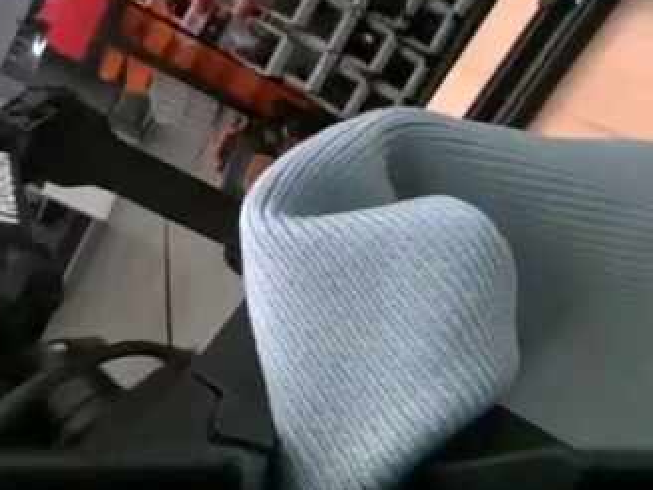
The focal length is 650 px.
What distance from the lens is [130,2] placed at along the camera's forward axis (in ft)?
7.703

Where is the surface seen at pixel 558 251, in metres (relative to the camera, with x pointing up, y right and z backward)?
(-0.001, 0.049, -0.148)

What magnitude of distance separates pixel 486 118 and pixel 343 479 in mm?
639

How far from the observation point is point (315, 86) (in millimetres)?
2284

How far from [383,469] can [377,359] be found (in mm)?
14

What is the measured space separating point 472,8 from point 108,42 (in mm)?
1386

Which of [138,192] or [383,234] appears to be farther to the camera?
[138,192]

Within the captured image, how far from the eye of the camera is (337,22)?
2215mm

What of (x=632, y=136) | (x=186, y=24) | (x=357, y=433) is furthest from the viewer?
(x=186, y=24)

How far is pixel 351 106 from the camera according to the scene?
2.343 m

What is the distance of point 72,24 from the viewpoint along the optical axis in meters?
2.400

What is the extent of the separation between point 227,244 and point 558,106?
1.081 feet

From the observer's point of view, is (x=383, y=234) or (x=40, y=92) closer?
(x=383, y=234)

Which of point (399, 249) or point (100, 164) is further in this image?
point (100, 164)

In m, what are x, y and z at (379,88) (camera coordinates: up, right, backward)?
(0.560, 0.181, -2.334)

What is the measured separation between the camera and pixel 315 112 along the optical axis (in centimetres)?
249.9

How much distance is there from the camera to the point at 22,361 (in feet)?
1.074

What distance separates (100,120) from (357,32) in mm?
1818

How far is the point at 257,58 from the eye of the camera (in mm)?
2254

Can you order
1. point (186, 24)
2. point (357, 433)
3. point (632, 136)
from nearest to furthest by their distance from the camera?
point (357, 433), point (632, 136), point (186, 24)

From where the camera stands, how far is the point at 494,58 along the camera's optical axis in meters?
0.711

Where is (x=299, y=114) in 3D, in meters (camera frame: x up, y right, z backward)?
(0.517, -0.112, -2.544)

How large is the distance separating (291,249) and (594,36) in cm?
61.1
